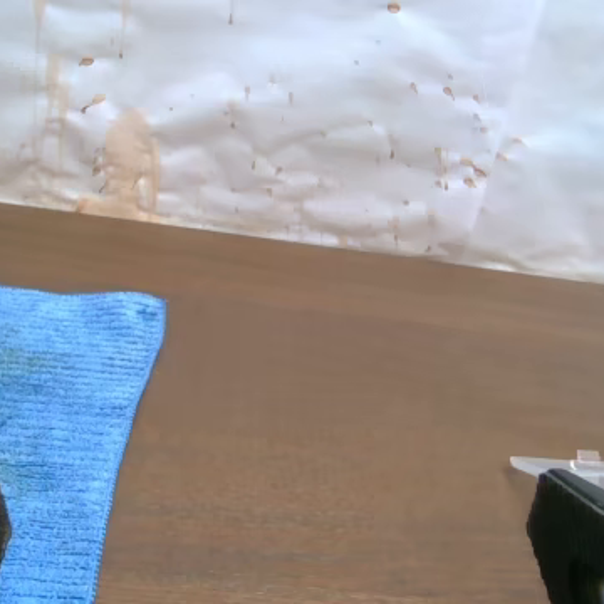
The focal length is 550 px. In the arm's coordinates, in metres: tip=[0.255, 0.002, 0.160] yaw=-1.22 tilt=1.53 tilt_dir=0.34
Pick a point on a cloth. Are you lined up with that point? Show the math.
Cloth: at (19, 408)
Where the gripper would land if lowered straight down: below the image
Gap right in the image ≈ -0.134 m
Gap up in the image ≈ 0.185 m
Image right, in the arm's axes = (cos(yaw), sin(yaw)) = (cos(-1.22), sin(-1.22)) = (0.344, -0.939)
Image up, in the arm's axes = (-sin(yaw), cos(yaw)) = (0.939, 0.344)
Move = gap right * image right + gap up * image up = -0.134 * (0.344, -0.939) + 0.185 * (0.939, 0.344) = (0.128, 0.189) m
New position = tip + move = (0.255, 0.002) + (0.128, 0.189) = (0.383, 0.191) m
Distance to move = sqrt(0.128^2 + 0.189^2) = 0.228 m
Lined up (within 0.02 m)? 0.228 >= 0.02, so no
